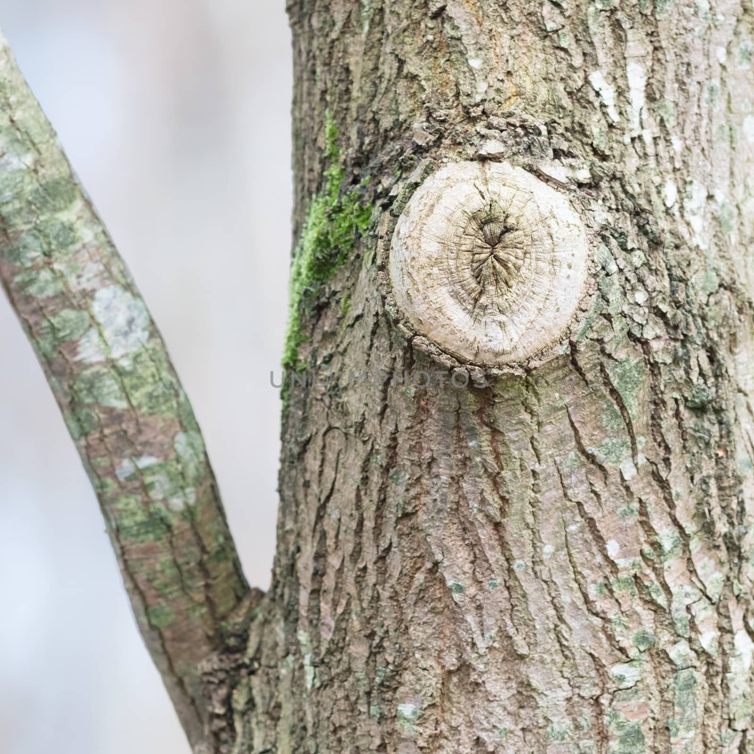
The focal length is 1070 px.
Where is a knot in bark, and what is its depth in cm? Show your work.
Location: (488, 263)
Edge pixels: (442, 168), (534, 355)
Apparent span = √((534 - 442)² + (355 - 168)²) = 208 px
Actual span ≈ 8.2 cm
Depth = focal length · actual span / apparent span = 1070 · 8.2 / 208 = 42.2 cm
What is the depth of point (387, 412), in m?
0.454
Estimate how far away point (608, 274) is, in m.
0.435
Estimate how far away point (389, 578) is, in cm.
46.5
